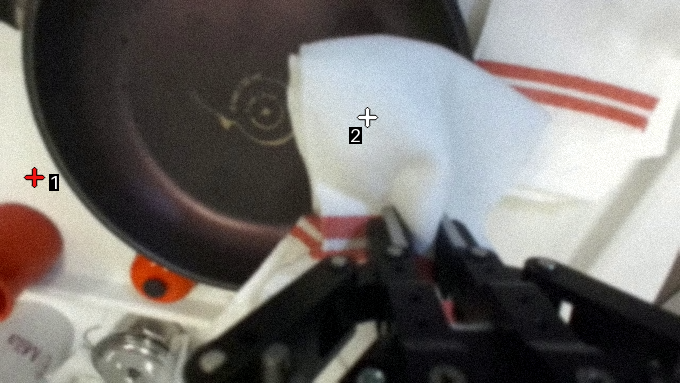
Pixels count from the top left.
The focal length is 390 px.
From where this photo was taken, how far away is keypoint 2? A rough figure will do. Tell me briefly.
I'd estimate 15 cm.
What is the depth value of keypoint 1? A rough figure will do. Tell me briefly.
I'd estimate 37 cm.
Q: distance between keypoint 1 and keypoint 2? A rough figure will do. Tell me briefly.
Best guess: 37 cm.
